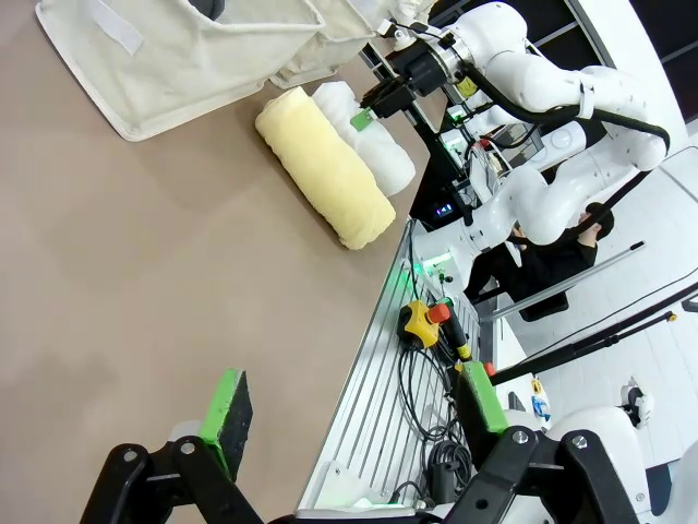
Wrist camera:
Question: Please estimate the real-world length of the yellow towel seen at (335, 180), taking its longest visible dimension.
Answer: 208 millimetres.

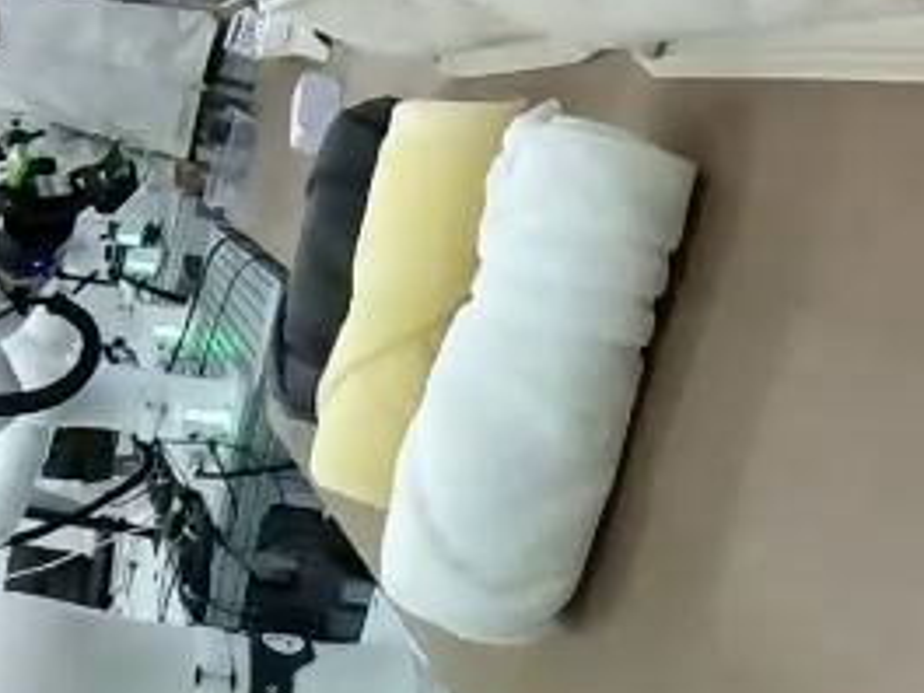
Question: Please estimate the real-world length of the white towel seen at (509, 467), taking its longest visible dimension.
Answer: 203 millimetres.

